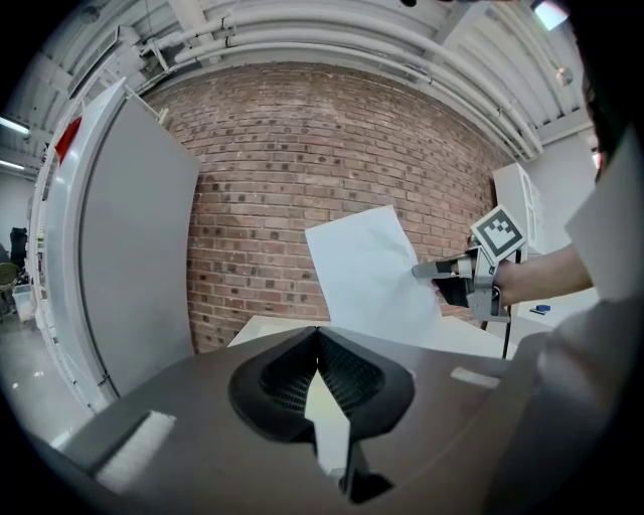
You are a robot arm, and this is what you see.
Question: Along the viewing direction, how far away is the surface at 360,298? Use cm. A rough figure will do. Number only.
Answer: 25

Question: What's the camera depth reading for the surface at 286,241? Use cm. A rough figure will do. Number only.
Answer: 71

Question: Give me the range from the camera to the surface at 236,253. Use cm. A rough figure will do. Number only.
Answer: 69

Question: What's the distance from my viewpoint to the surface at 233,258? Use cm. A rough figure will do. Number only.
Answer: 69

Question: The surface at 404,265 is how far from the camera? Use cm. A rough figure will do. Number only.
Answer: 27

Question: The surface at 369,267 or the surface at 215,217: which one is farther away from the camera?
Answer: surface at 215,217

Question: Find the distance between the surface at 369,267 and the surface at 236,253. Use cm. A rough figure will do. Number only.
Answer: 66

